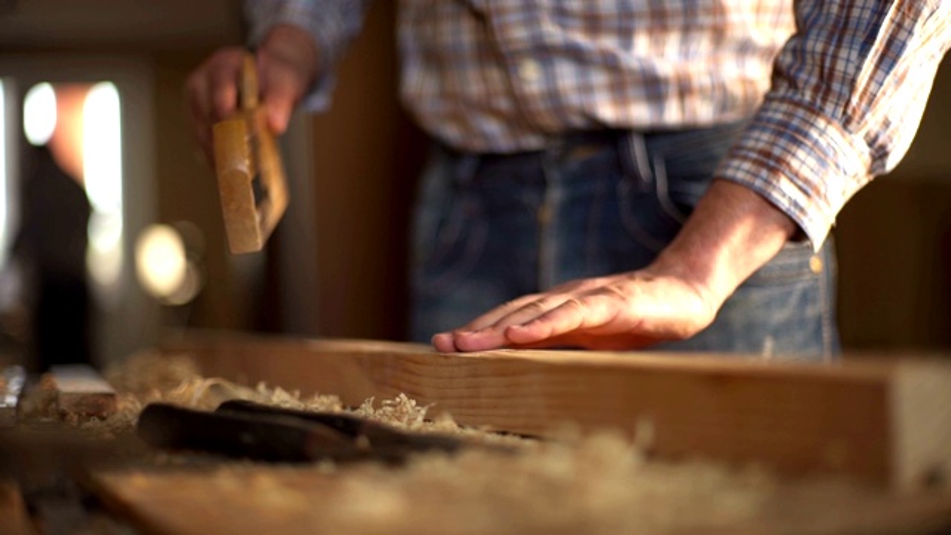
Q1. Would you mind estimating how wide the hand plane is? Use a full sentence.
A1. A gripper closing on the hand plane needs an opening of about 0.05 m.

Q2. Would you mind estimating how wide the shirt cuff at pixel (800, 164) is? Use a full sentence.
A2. A gripper closing on the shirt cuff at pixel (800, 164) needs an opening of about 0.10 m.

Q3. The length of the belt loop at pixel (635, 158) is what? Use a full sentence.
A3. Taking its longest dimension, the belt loop at pixel (635, 158) measures about 0.05 m.

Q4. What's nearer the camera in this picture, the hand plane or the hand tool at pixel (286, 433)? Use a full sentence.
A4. Between the hand plane and the hand tool at pixel (286, 433), the one more in the foreground is the hand tool.

